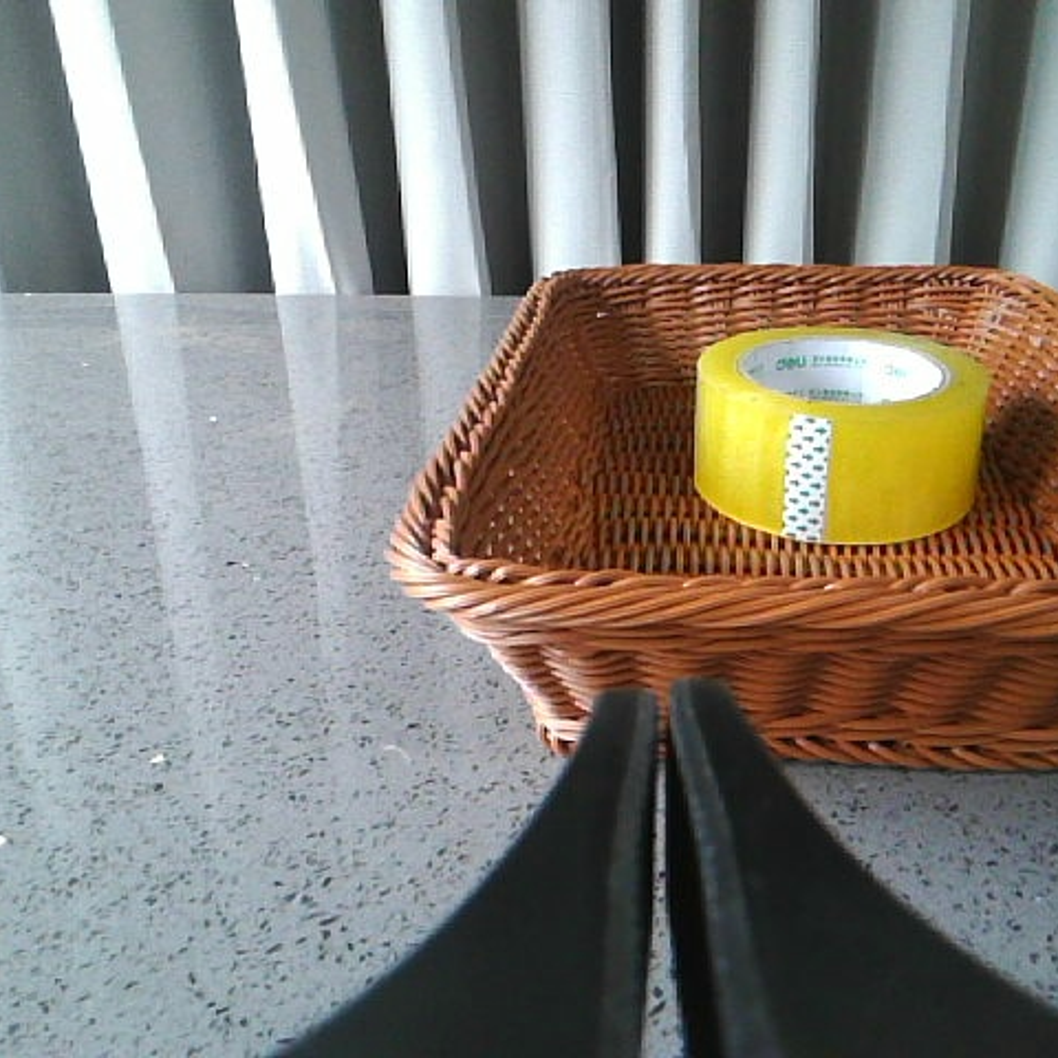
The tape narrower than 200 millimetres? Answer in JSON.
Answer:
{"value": true}
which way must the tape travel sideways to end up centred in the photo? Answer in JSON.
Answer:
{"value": "left"}
